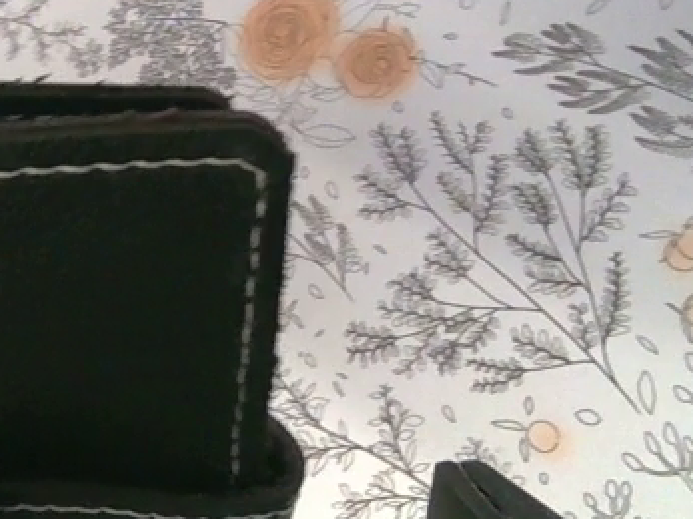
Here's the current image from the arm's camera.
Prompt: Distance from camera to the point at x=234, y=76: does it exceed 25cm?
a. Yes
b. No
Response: a

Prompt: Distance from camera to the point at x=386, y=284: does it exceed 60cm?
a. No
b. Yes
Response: a

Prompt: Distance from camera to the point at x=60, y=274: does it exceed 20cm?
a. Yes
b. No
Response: b

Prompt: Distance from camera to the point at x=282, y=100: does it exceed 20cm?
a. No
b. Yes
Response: b

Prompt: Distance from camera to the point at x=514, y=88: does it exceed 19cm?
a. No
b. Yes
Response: b

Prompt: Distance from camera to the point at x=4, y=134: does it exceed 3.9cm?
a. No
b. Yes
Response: b

